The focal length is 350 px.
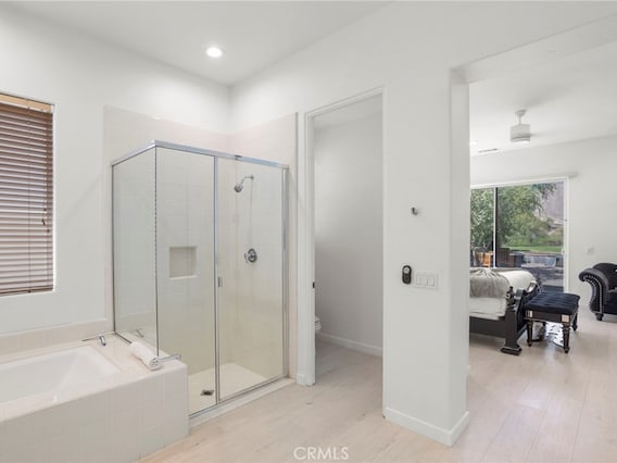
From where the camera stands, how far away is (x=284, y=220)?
303 cm

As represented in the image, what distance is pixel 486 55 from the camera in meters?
1.98

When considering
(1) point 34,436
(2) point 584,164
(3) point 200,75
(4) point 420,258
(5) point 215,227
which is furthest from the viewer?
(2) point 584,164

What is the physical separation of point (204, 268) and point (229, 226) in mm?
418

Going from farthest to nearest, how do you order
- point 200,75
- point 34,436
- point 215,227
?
1. point 200,75
2. point 215,227
3. point 34,436

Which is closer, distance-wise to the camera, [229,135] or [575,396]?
[575,396]

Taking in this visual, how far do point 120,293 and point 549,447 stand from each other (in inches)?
123

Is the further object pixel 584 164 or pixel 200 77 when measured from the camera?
pixel 584 164

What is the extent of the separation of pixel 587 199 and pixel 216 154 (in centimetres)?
611

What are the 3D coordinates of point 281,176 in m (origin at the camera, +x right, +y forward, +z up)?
(-0.24, 3.01, 0.48)

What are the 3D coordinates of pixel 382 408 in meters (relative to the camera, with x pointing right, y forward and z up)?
(0.52, 2.47, -1.25)

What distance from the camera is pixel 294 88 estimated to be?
2.98m

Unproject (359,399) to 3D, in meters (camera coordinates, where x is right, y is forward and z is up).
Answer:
(0.39, 2.69, -1.30)

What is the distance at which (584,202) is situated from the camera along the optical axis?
5820 millimetres

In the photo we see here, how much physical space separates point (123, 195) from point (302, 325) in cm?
181

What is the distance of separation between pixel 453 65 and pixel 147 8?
2.07 meters

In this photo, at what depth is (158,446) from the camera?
2012 mm

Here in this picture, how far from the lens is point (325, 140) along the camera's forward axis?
14.0 feet

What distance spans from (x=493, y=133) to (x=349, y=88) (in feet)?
11.8

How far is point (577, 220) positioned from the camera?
19.3ft

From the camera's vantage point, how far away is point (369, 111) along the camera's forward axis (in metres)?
3.67

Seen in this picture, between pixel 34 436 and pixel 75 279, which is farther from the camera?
pixel 75 279

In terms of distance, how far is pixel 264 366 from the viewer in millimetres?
3083
